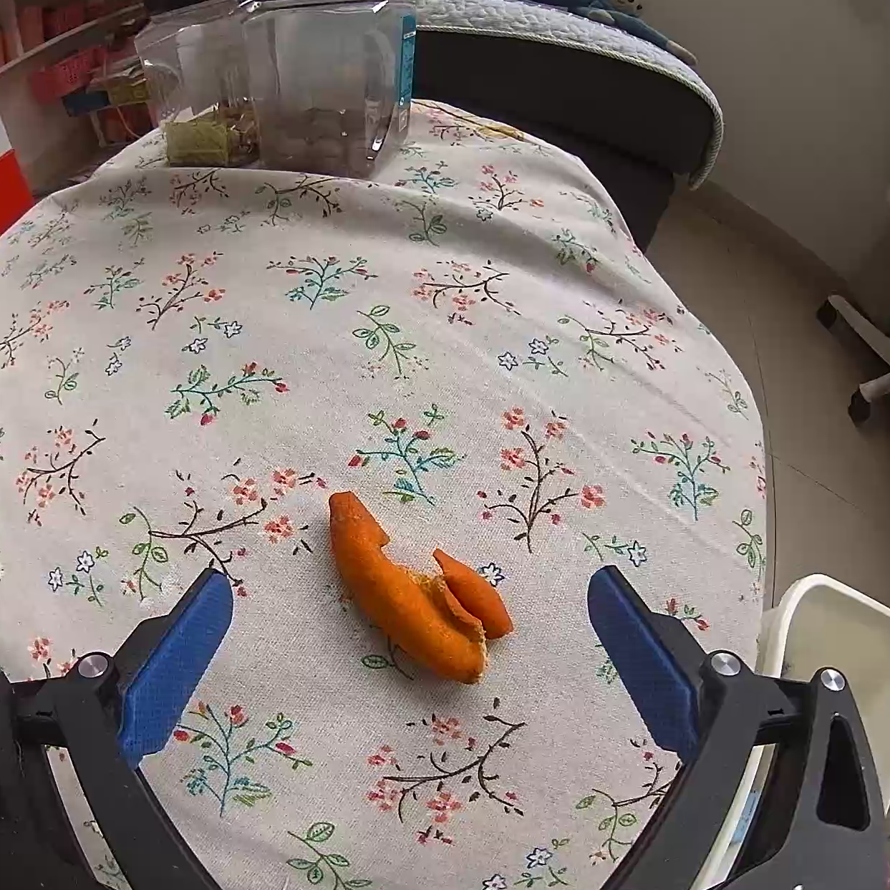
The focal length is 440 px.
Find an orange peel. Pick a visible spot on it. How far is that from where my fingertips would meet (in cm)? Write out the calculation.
Where the fingertips would meet: at (417, 573), depth ≈ 12.9 cm
Orange peel: at (431, 618), depth ≈ 12.3 cm
Ahead = object depth - fingertip depth = 12.3 - 12.9 = -0.6 cm
Right of the fingertips ≈ 0.4 cm
Down from the fingertips ≈ 1.2 cm
Straight-line distance = √(ahead² + right² + down²) = √((-0.6)² + 0.4² + 1.2²) = 1.4 cm
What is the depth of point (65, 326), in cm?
18.5
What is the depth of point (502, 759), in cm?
11.9
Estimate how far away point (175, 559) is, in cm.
14.0
